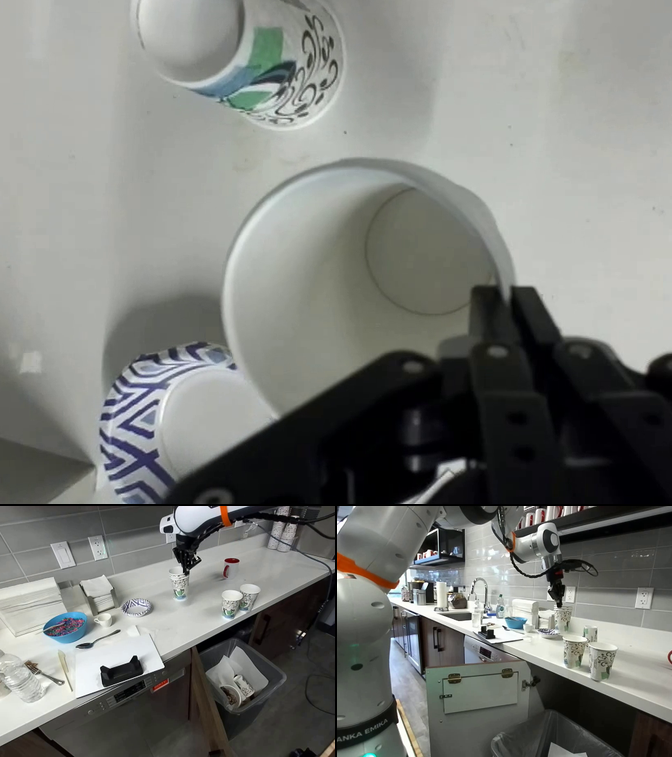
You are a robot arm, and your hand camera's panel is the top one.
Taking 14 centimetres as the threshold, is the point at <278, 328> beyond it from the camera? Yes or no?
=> Yes
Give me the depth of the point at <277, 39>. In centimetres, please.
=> I'd say 30.4 centimetres.
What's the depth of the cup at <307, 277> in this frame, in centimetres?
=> Somewhere near 23.0 centimetres.
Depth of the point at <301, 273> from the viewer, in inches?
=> It's 8.9 inches away.
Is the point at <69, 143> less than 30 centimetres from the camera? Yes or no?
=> No
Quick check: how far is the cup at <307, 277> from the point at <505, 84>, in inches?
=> Best guess: 7.9 inches.
